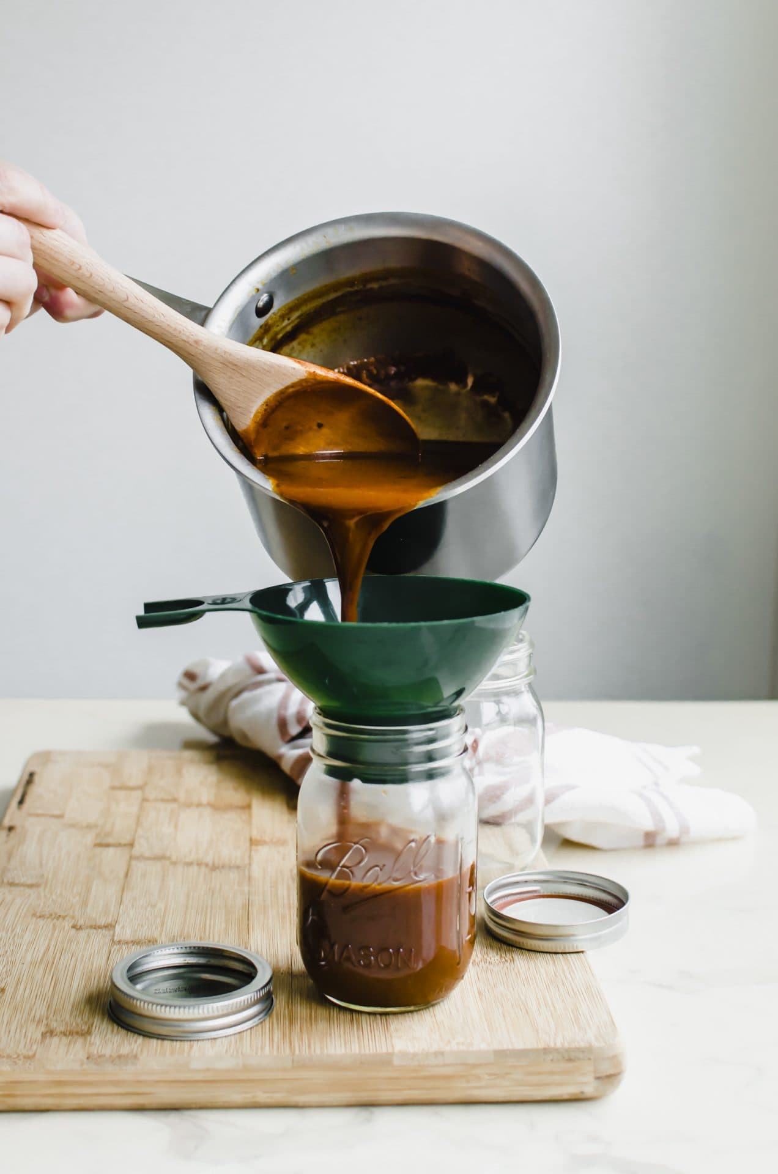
Prompt: larger object among the glass mason jar at pixel [387, 863] and the green canning funnel at pixel [376, 649]?
Response: The green canning funnel

Prompt: Check whether the width of the glass mason jar at pixel [387, 863] is under 16 centimetres. True or false?
Response: True

Prompt: Is the stainless steel saucepan at pixel [383, 318] more than 30 centimetres wide, edge to edge? True or false?
Response: False

Prompt: What's farther from the viewpoint: the glass mason jar at pixel [387, 863] or the striped kitchen towel at pixel [574, 764]?
Response: The striped kitchen towel

Prompt: Identify the one closer to the camera: the stainless steel saucepan at pixel [383, 318] or the green canning funnel at pixel [376, 649].
Response: The green canning funnel

